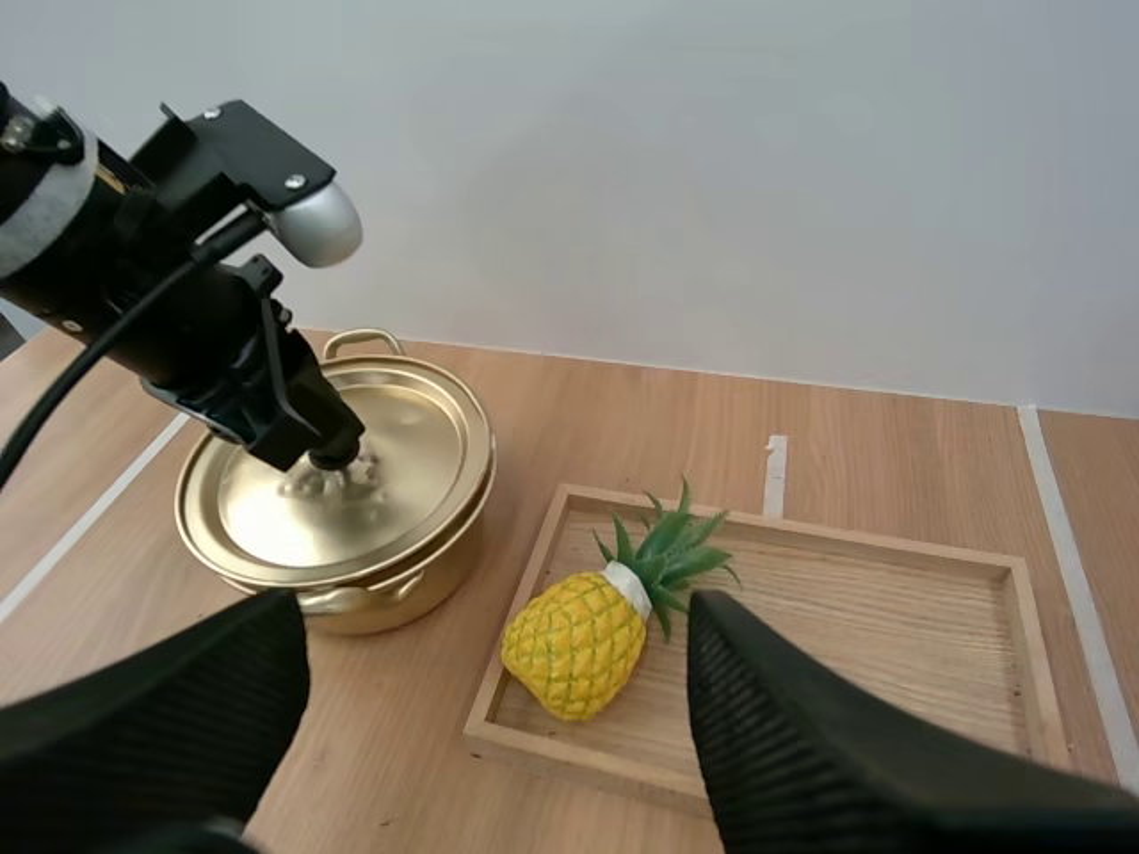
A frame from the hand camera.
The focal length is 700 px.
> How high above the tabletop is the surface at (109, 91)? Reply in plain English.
It's 20.3 cm up.
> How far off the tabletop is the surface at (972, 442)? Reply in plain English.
It's 0.0 cm up.
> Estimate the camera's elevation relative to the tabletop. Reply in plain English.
It's 34.7 cm up.
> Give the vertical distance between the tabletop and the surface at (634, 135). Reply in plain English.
It's 18.0 cm up.
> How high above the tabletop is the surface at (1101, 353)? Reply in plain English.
Its height is 5.1 cm.
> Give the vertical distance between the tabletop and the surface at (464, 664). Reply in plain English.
It's 0.0 cm up.
